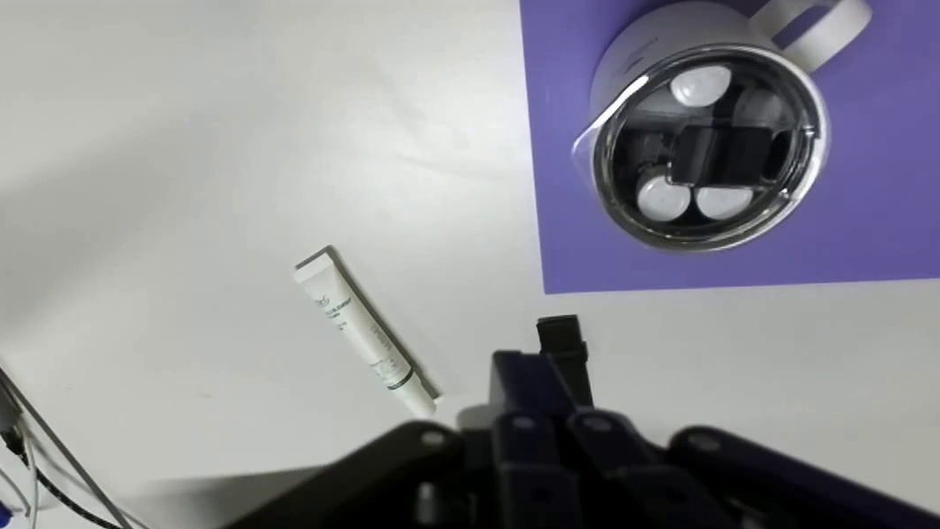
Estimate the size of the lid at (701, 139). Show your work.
Physical size ≈ 8.0 cm
Opposite edges: (644, 82), (781, 219)
Size in the image = sqrt((781 - 644)^2 + (219 - 82)^2) = 194 px
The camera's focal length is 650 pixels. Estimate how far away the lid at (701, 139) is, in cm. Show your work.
Depth = focal length * physical size / size in the image = 650 * 8.0 / 194 = 26.8 cm
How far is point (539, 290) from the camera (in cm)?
41.9
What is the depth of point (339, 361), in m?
0.492
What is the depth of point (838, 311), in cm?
38.3
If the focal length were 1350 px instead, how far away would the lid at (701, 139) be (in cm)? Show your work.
Depth = focal length * physical size / size in the image = 1350 * 8.0 / 194 = 55.7 cm
